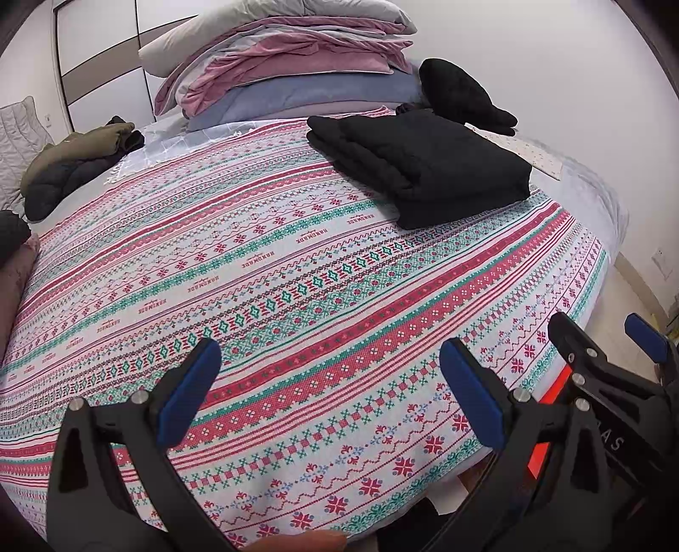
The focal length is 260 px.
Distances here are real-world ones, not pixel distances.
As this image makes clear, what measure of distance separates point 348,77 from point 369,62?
0.085m

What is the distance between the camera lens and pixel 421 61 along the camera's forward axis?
2.045ft

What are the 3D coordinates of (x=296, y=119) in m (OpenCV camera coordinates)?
(-0.097, -0.429, 0.640)

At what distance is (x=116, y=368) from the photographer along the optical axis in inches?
8.11

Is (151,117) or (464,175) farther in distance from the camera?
(151,117)

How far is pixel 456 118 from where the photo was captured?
0.640 m

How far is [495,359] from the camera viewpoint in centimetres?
21.8

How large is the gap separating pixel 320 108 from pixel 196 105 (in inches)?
13.84

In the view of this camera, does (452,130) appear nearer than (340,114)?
Yes

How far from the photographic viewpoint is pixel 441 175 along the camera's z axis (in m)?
0.313

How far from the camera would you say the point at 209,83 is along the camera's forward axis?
1.663 feet

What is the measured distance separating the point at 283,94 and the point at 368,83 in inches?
9.79

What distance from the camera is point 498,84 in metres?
0.555

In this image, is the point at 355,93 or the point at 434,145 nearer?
the point at 434,145

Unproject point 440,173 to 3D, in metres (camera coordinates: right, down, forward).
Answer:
(0.151, -0.135, 0.316)

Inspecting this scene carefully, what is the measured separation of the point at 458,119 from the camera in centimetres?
63.9

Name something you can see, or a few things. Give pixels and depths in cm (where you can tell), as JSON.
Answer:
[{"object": "loose black garment", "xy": [463, 94], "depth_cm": 59.1}, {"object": "patterned bedspread", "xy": [272, 297]}]

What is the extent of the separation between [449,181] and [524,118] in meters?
0.600
